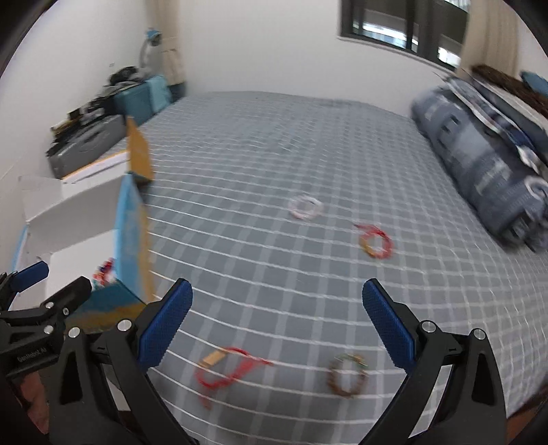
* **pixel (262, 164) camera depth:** 22.9 in.
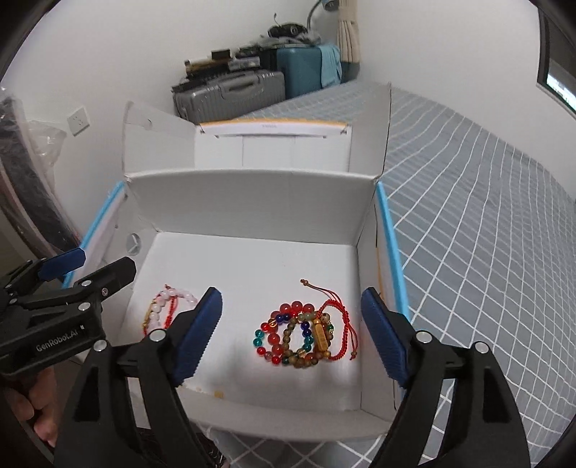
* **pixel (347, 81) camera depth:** 40.7 in.
